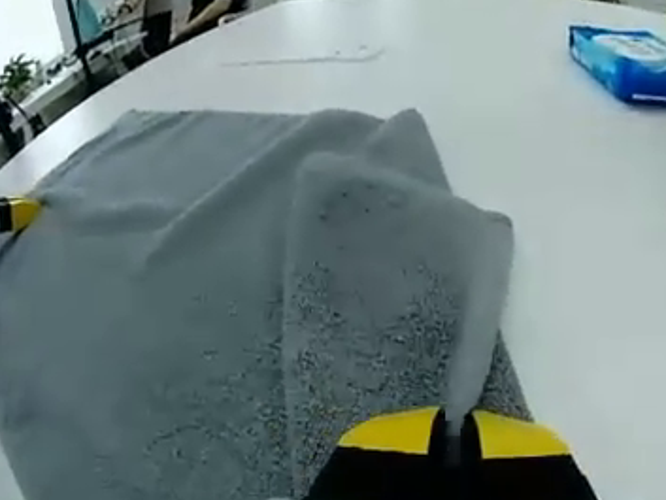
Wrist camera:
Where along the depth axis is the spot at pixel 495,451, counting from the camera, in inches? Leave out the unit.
3.2

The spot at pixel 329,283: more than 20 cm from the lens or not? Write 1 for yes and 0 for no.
0

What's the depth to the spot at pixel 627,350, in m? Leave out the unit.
0.120

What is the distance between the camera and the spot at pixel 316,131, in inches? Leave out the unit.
11.3

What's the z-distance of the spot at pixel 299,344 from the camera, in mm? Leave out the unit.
152

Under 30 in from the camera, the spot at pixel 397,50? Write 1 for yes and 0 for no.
1

